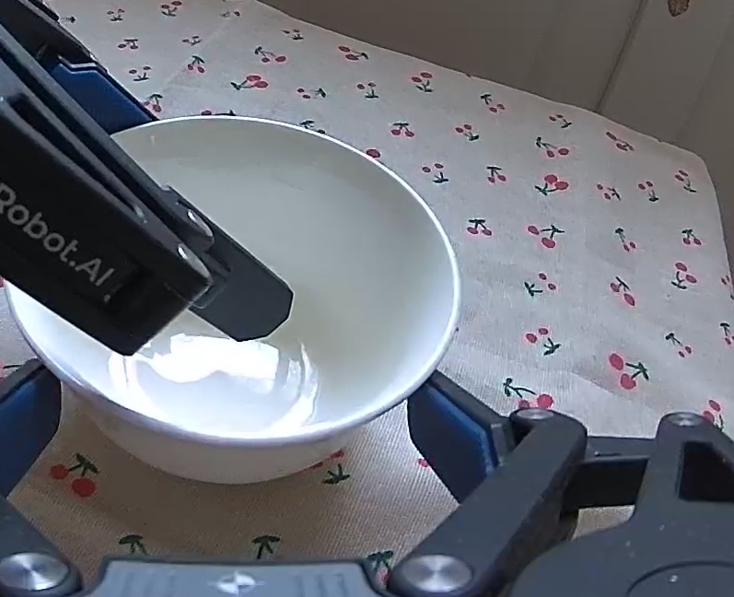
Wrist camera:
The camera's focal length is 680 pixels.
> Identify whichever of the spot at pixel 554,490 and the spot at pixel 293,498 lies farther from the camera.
The spot at pixel 293,498.
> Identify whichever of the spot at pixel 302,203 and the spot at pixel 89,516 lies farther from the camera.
The spot at pixel 302,203.
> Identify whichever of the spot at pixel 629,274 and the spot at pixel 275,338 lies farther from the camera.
The spot at pixel 629,274.
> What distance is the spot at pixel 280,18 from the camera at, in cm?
35.7 cm.
